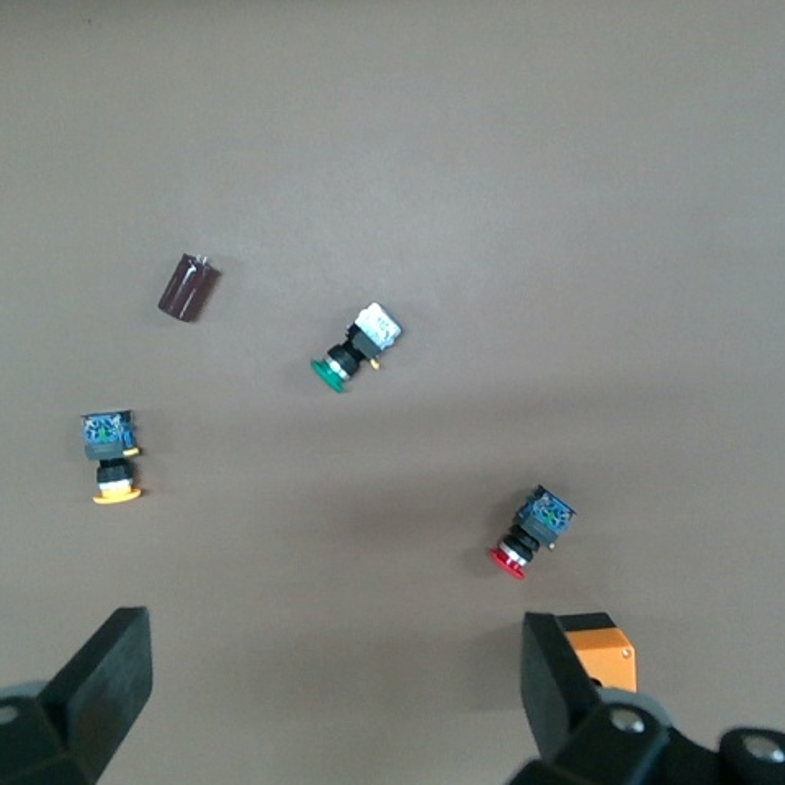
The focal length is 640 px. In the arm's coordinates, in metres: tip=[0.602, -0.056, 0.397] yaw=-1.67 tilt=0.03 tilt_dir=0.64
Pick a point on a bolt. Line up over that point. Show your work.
Bolt: at (762, 748)
Spot straight below the gripper: (377, 421)
Gap right in the image ~ 0.069 m
Gap up in the image ~ 0.012 m, ignoring height (the point only appears below the landing spot because of the viewpoint)
Image right, in the arm's axes = (cos(yaw), sin(yaw)) = (cos(-1.67), sin(-1.67)) = (-0.099, -0.995)
Image up, in the arm's axes = (-sin(yaw), cos(yaw)) = (0.995, -0.099)
Move = gap right * image right + gap up * image up = 0.069 * (-0.099, -0.995) + 0.012 * (0.995, -0.099) = (0.005, -0.070) m
New position = tip + move = (0.602, -0.056) + (0.005, -0.070) = (0.607, -0.126) m
Length of the move = sqrt(0.005**2 + (-0.070)**2) = 0.070 m
Already lined up (within 0.02 m)? 0.070 >= 0.02, so no
